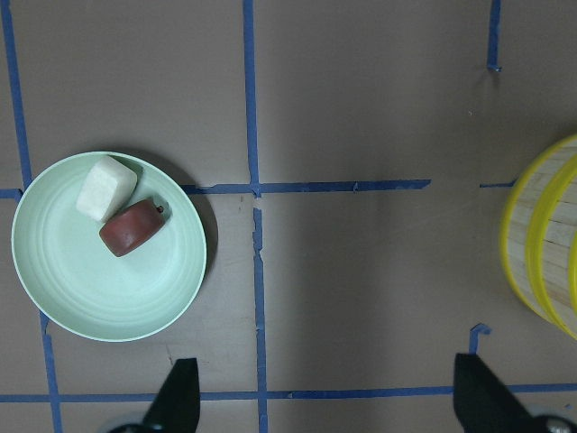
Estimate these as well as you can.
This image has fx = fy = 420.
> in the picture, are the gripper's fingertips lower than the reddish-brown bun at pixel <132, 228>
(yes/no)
Yes.
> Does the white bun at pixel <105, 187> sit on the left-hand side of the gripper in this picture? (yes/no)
Yes.
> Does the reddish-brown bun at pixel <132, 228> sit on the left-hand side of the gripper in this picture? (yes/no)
Yes.
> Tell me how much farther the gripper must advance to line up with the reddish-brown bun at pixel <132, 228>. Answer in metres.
About 0.247 m along the axis.
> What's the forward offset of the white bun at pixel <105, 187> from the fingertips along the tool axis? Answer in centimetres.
24.1 cm from the fingertips.
